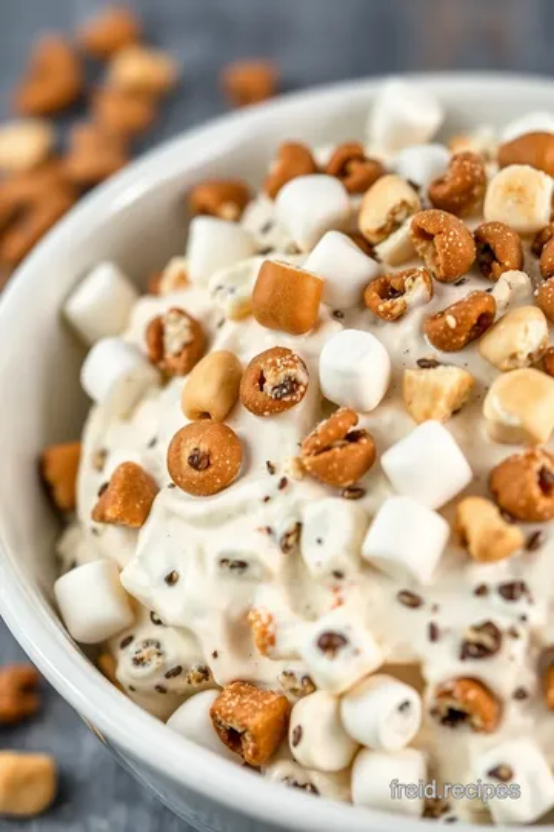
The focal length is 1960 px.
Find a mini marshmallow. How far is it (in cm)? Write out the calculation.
Pixel: (427, 466)
Edge pixels: (390, 447), (465, 486)
Size in the image = sqrt((465 - 390)^2 + (486 - 447)^2) = 85 px
True size ≈ 1.2 cm
Distance = focal length * true size / size in the image = 1960 * 1.2 / 85 = 27.7 cm
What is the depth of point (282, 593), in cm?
28.4
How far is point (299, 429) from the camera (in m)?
0.292
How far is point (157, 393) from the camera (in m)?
0.322
